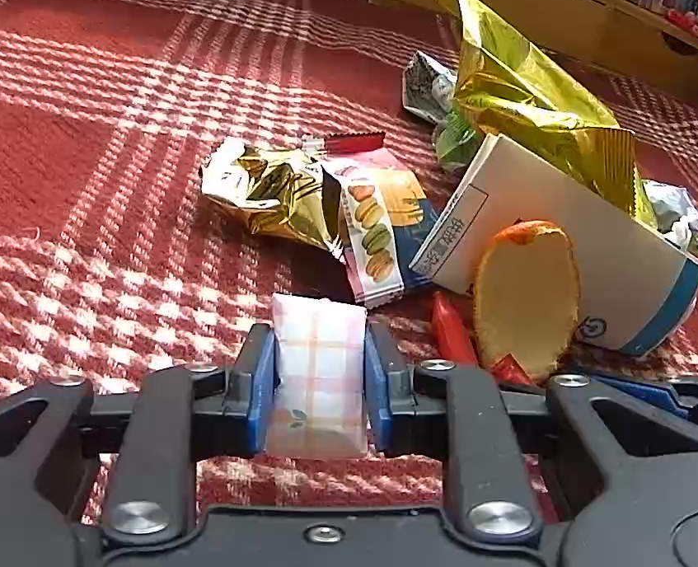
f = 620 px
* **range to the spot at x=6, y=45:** 28.1 centimeters.
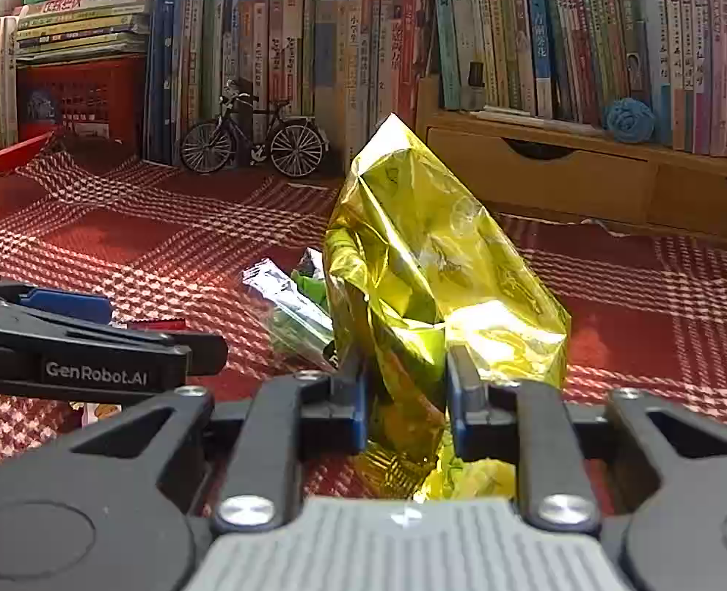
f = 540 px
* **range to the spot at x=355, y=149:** 63.2 centimeters.
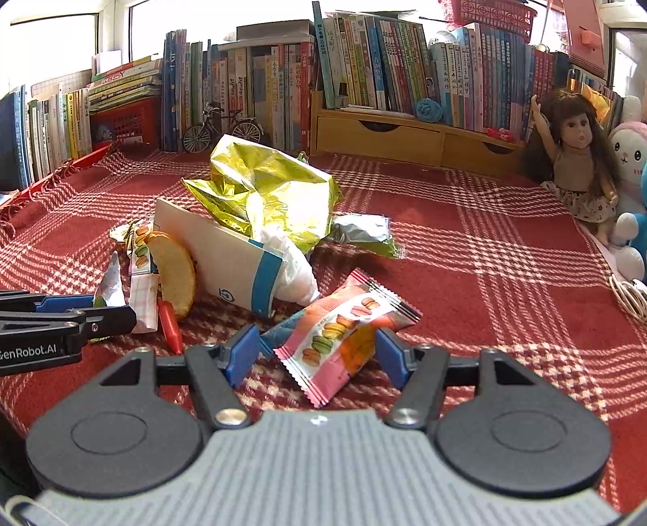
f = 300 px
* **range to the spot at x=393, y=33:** 47.6 centimeters.
